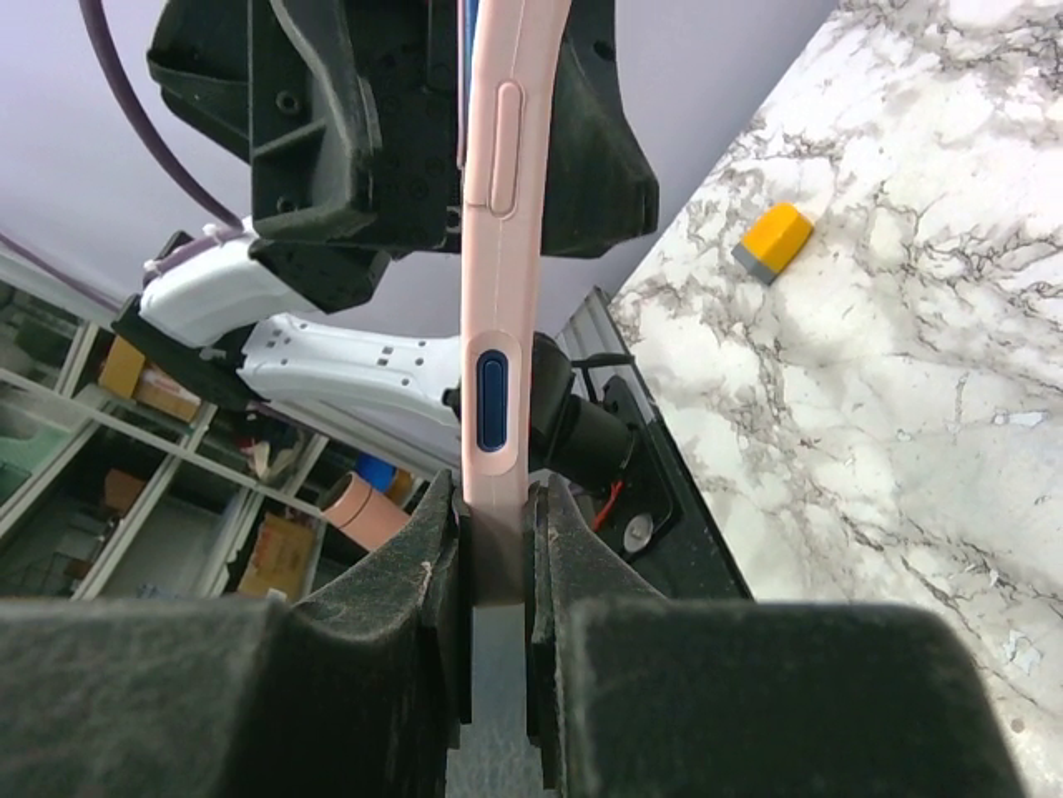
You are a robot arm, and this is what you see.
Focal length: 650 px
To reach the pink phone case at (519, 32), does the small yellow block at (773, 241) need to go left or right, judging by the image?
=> Left.
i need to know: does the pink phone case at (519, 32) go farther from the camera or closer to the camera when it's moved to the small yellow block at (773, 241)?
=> Farther.
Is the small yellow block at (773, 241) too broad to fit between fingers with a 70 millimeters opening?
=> No.
